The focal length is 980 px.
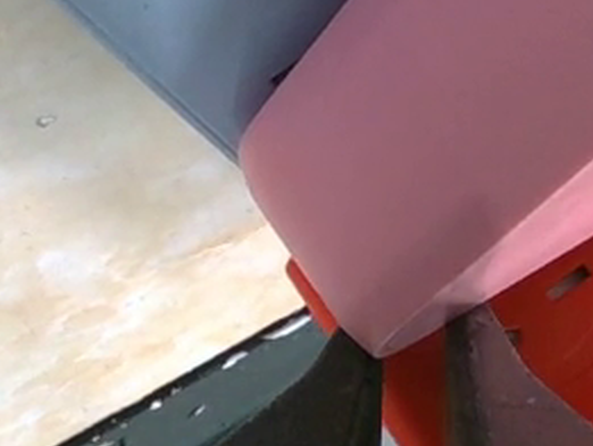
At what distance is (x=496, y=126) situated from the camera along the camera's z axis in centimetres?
9.2

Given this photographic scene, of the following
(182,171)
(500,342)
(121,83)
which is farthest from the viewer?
(182,171)

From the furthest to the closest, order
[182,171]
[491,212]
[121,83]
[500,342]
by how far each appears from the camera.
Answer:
1. [182,171]
2. [121,83]
3. [500,342]
4. [491,212]

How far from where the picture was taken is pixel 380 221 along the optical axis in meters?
0.105

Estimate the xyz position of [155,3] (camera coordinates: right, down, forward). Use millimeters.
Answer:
(-13, -21, 94)

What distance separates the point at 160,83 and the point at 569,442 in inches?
2.13

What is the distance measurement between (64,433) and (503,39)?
0.205 metres

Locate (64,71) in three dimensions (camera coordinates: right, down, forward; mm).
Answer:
(-33, -22, 146)

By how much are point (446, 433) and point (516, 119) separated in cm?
4.8

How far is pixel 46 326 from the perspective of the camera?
209 millimetres

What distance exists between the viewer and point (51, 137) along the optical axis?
158 millimetres

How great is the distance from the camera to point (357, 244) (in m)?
0.108

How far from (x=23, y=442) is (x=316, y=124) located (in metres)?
0.175

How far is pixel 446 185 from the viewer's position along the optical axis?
0.322 ft

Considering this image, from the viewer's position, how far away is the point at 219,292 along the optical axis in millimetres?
243

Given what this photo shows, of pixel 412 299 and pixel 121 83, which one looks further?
pixel 121 83

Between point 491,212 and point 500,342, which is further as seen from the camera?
point 500,342

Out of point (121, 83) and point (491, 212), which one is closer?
point (491, 212)

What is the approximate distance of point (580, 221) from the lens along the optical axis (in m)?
0.120

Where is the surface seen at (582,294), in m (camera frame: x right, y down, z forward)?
(0.044, 0.011, 0.148)

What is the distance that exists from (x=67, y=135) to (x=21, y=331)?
0.061 metres

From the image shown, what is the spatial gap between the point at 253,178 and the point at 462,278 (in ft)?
0.089

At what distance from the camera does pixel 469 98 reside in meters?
0.093
